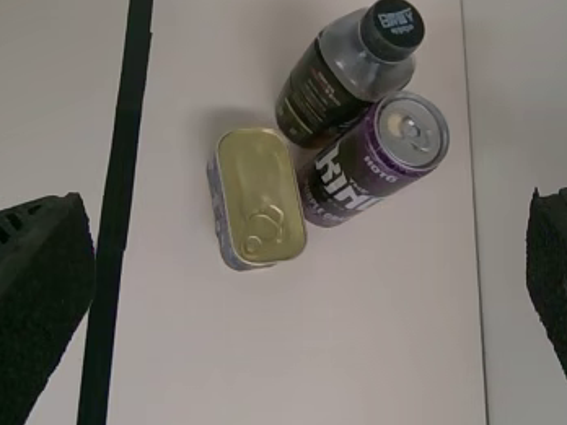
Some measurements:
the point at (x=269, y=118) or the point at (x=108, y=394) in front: point at (x=108, y=394)
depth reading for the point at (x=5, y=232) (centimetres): 9.4
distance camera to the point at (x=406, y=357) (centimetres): 52.3
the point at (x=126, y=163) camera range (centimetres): 49.1
